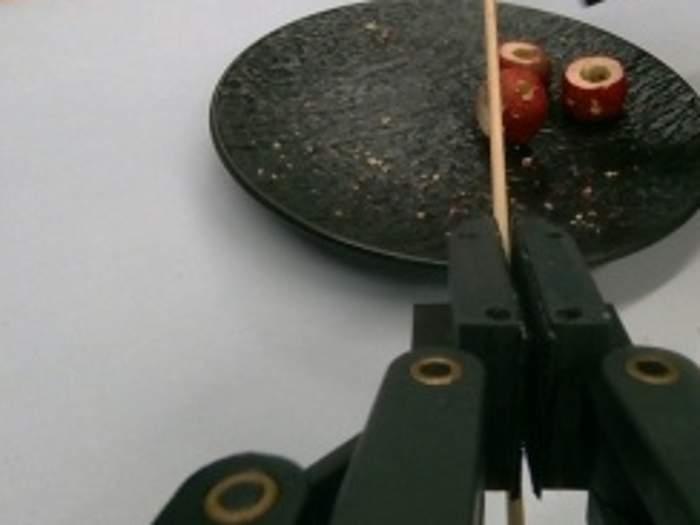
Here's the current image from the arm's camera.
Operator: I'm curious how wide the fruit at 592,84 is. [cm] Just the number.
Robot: 2.7
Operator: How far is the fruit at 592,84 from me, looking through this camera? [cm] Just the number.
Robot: 26.6
